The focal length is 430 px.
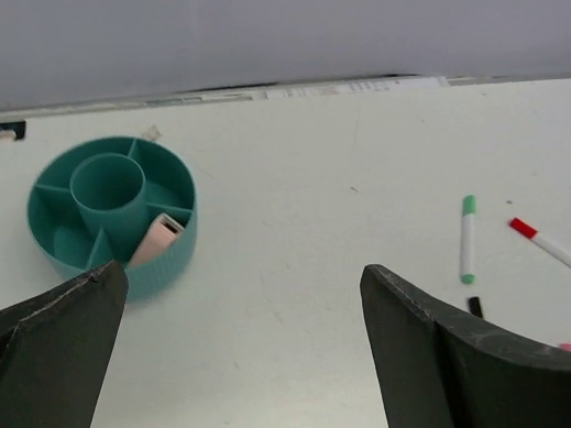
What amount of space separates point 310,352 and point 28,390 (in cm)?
36.5

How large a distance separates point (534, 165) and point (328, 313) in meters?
0.383

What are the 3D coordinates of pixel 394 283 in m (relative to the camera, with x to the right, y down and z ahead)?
(0.030, 0.019, 0.122)

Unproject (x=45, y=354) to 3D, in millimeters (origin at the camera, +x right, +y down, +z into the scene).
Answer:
(-55, 32, 93)

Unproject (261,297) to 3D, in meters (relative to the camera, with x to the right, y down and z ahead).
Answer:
(-0.026, 0.088, 0.451)

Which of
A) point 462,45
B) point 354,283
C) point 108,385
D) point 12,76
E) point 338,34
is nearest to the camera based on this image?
point 108,385

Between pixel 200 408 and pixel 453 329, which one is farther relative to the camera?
pixel 200 408

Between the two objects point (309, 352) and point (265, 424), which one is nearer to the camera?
point (265, 424)

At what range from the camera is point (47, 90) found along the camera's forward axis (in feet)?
1.827

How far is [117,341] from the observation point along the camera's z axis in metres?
0.403

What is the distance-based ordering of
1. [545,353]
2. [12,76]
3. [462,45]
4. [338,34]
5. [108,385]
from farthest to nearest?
[462,45] → [338,34] → [12,76] → [108,385] → [545,353]

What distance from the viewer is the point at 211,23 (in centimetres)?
55.4

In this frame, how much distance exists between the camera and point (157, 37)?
1.792ft

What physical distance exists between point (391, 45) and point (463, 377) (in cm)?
65.7

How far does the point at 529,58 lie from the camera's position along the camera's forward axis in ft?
2.497

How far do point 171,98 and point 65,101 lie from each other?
14.4 cm

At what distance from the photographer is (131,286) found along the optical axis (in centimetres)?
37.5

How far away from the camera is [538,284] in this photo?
1.685ft

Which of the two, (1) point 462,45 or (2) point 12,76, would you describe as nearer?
(2) point 12,76

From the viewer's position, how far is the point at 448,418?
83 millimetres

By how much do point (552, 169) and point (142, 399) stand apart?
1.975 ft

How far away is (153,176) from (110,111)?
0.161m

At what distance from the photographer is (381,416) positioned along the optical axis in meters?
0.406
